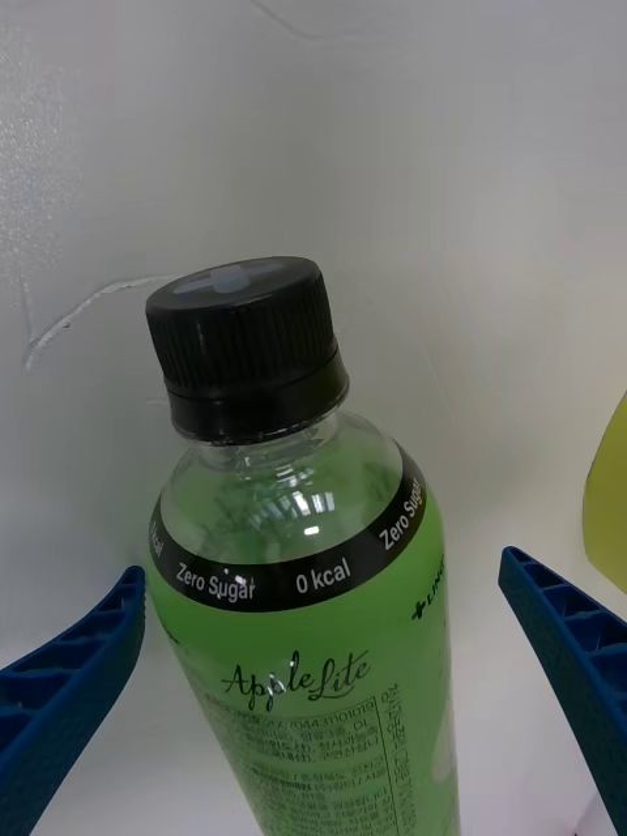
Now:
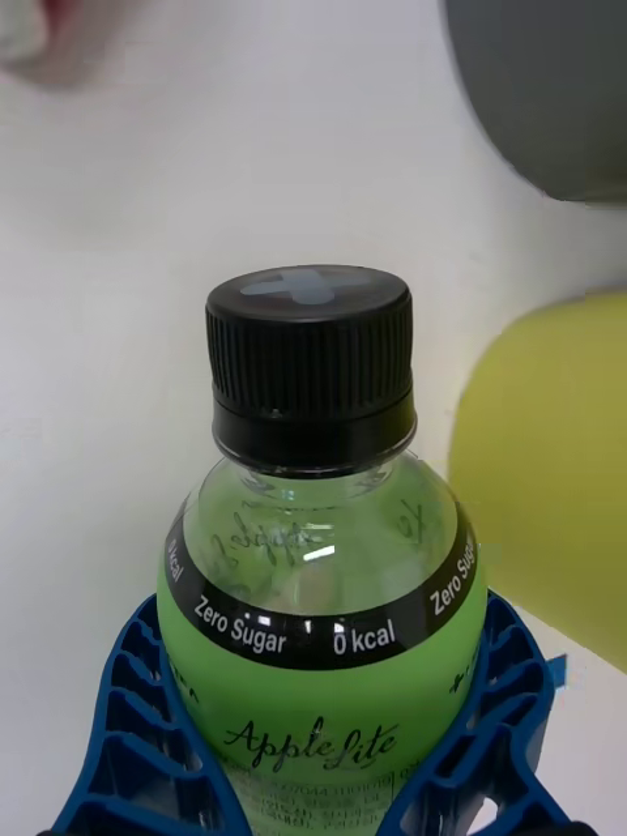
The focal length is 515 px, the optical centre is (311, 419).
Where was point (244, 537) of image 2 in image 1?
moved
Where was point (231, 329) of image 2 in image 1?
on the gripper
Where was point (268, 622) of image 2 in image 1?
moved
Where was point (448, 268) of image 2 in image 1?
out of view
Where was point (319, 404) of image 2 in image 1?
moved
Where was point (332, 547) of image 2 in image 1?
moved
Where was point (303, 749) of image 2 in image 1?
moved
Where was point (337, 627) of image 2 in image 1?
moved
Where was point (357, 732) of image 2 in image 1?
moved
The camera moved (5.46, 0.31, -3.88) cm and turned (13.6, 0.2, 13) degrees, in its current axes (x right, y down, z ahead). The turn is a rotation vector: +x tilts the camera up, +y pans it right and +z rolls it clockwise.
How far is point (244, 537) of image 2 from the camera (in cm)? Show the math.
In image 1: it moved, so can't triangulate
Estimated depth ~ 9.3 cm
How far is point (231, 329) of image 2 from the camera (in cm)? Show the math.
In image 1: it moves with the camera, so can't triangulate
Estimated depth ~ 8.1 cm
